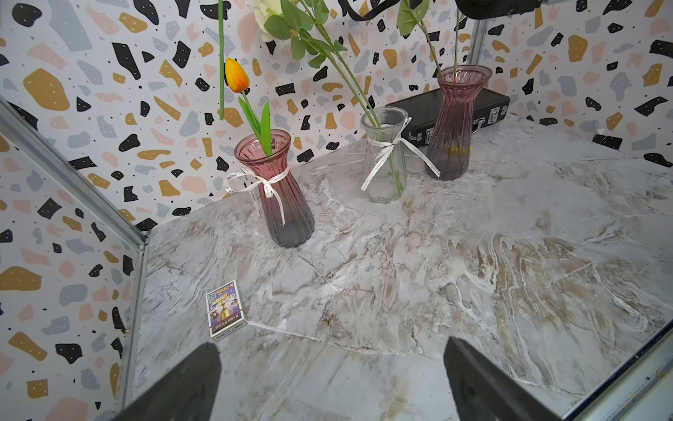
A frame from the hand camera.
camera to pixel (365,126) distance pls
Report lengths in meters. 0.460 m
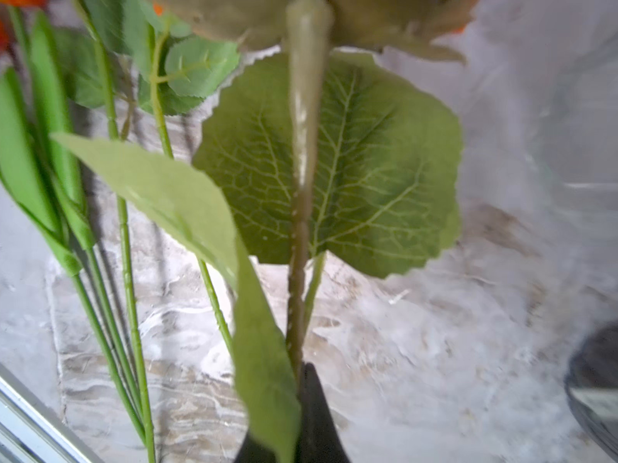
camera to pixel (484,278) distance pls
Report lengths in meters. 0.190 m
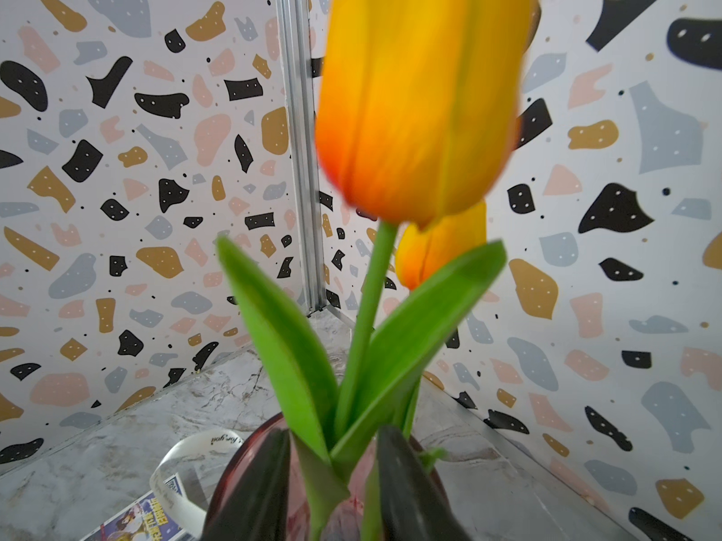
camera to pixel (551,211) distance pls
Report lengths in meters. 0.293 m
